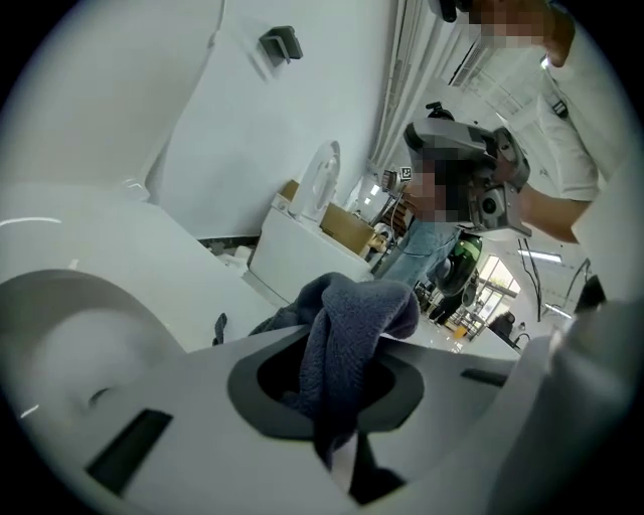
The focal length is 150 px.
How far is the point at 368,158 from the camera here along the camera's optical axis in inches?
144.38

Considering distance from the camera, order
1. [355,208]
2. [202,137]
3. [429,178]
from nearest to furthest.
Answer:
1. [429,178]
2. [202,137]
3. [355,208]

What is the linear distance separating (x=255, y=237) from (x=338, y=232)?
689mm

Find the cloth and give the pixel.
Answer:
(347, 326)

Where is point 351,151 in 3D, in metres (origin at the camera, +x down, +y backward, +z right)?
(-1.614, -2.089, 0.463)

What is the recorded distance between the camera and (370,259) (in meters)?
3.502

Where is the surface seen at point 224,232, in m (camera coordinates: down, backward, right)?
(-0.134, -0.852, -0.609)

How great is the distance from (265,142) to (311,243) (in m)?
0.623

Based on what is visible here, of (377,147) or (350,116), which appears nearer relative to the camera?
(350,116)

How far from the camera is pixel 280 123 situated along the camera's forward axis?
677 millimetres

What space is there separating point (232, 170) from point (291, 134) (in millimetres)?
469

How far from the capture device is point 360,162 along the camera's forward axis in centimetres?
303.6

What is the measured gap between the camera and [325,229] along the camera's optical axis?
1155 millimetres

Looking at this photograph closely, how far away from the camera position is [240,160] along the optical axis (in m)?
0.641

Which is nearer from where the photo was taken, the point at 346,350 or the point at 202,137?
the point at 346,350

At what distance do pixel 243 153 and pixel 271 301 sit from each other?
77.7 cm

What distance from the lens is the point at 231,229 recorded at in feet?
2.948

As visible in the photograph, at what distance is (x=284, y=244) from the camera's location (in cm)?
80.3
